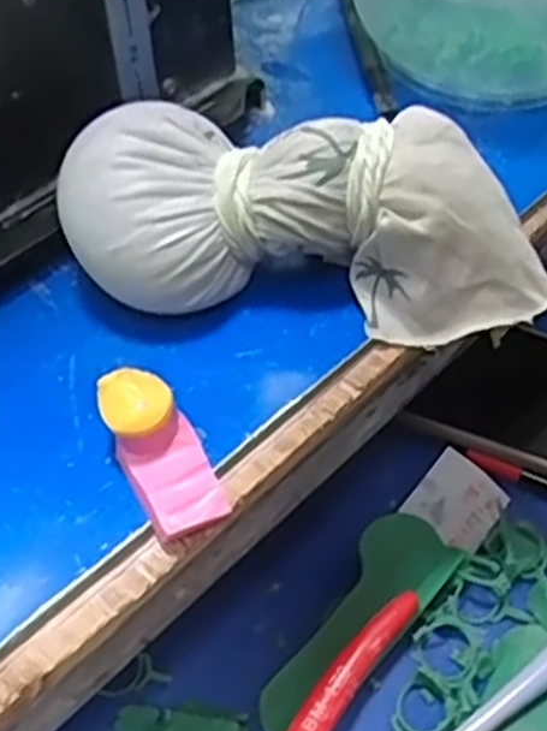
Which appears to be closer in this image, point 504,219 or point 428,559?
point 504,219

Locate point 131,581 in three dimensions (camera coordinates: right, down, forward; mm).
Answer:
(-38, 58, 235)

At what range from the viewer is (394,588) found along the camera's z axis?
0.349 m

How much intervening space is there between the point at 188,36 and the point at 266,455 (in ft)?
0.486

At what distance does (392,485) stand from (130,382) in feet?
0.581

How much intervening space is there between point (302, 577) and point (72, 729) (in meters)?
0.107

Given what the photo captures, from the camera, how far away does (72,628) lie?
22.7 centimetres

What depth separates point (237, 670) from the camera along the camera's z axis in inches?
13.54

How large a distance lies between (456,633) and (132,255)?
0.202 meters

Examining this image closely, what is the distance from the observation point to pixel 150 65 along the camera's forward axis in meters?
0.306

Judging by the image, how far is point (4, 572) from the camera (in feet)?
0.768

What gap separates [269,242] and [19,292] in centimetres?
8.7

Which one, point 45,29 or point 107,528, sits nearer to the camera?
point 107,528

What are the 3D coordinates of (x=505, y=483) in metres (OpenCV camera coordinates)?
(0.102, 0.052, 0.391)

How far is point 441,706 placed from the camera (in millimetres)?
338

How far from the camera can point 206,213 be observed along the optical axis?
0.861 feet

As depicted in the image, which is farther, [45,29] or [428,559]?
[428,559]

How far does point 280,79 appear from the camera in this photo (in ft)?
1.172

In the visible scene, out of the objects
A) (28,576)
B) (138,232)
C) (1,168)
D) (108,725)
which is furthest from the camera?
(108,725)

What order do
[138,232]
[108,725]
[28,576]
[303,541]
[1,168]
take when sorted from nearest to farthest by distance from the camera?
[28,576] → [138,232] → [1,168] → [108,725] → [303,541]

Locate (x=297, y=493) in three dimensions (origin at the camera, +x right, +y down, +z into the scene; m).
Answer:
(0.008, 0.042, 0.291)

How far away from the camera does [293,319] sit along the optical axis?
0.284m
